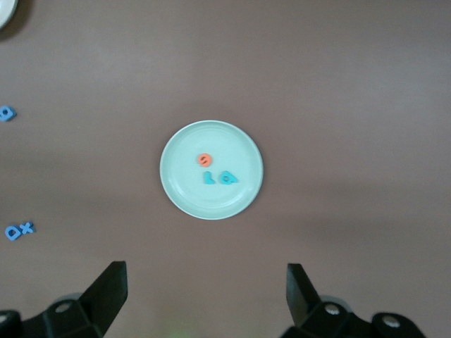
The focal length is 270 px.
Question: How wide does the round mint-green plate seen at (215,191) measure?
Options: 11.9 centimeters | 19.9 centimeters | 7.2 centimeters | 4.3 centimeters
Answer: 19.9 centimeters

